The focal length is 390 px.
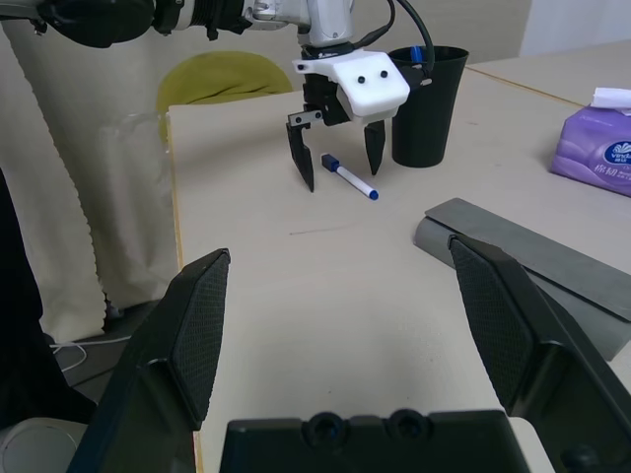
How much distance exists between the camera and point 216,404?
21.9cm

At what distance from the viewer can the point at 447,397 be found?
0.695 feet

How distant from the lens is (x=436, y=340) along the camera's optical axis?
0.796ft

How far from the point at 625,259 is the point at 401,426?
319mm

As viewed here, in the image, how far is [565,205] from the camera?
13.90 inches

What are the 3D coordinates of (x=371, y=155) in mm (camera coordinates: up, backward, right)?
(85, -404, 63)

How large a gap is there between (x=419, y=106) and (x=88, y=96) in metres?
0.892

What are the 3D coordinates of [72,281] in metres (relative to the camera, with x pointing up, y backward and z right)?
(-0.127, -1.101, -0.681)

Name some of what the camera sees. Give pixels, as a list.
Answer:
- black cup [426, 90]

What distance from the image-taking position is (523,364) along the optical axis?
0.082 m

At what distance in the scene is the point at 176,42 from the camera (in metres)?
0.963

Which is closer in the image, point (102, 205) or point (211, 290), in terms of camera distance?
point (211, 290)

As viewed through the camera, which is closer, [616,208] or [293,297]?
[293,297]

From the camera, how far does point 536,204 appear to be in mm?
357

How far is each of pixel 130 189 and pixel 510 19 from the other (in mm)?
1338

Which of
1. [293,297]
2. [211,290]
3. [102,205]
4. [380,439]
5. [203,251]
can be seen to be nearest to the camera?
[380,439]

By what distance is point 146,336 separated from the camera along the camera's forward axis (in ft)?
0.285

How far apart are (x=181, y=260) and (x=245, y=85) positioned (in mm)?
813
